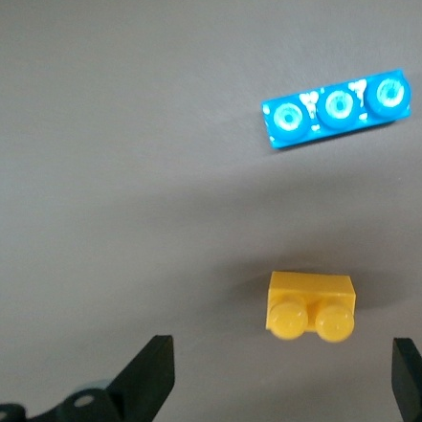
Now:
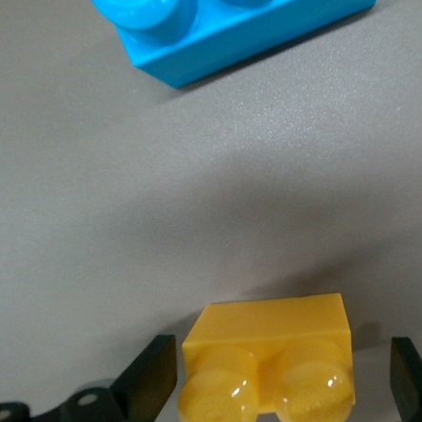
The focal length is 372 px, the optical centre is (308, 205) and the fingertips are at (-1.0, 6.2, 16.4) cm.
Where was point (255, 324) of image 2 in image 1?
[305, 284]
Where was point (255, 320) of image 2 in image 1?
[304, 282]
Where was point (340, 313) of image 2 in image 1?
[349, 285]
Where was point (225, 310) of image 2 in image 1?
[285, 275]
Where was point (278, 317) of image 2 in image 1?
[316, 283]
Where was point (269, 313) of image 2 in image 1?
[312, 280]
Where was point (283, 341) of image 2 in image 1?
[321, 295]
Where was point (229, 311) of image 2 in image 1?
[287, 275]
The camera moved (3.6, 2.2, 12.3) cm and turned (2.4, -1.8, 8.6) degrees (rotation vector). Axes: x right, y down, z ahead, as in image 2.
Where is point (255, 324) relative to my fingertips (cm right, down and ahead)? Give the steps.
Match in image 1: (305, 284)
Lens distortion: small
With the camera's turn undone = (305, 284) rotated by (-2.4, 1.8, -8.6) degrees = (330, 299)
Parallax in x = 330 - 255 = 75 px
Pixels from centre = 330 - 308 = 22 px
Depth = (focal length * move right - pixels from centre * move ahead) / parallax = (372 * 3.6 - 22 * 12.3) / 75 = (1339.2 - 270.6) / 75 = 1068.6 / 75 = 14.2 cm
Right of the camera = (x - centre x) * depth / focal length = (255 - 308) * 14.2 / 372 = -2.0 cm
Down from the camera = (y - centre y) * depth / focal length = (324 - 205) * 14.2 / 372 = 4.5 cm
From the fingertips = (right, down, depth) - fingertips = (-2.0, 4.5, 14.2) - (-1.0, 6.2, 16.4) = (-1.0, -1.7, -2.2) cm
Between the fingers? maybe
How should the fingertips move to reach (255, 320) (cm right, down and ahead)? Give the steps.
Match in image 1: (304, 282)
Lens distortion: small
With the camera's turn undone = (304, 282) rotated by (-2.4, 1.8, -8.6) degrees = (329, 297)
Parallax in x = 329 - 255 = 74 px
Pixels from centre = 329 - 308 = 21 px
Depth = (focal length * move right - pixels from centre * move ahead) / parallax = (372 * 3.6 - 21 * 12.3) / 74 = (1339.2 - 258.3) / 74 = 1080.9 / 74 = 14.6 cm
Right of the camera = (x - centre x) * depth / focal length = (255 - 308) * 14.6 / 372 = -2.1 cm
Down from the camera = (y - centre y) * depth / focal length = (320 - 205) * 14.6 / 372 = 4.5 cm
From the fingertips = (right, down, depth) - fingertips = (-2.1, 4.5, 14.6) - (-1.0, 6.2, 16.4) = (-1.1, -1.7, -1.8) cm
Between the fingers? no
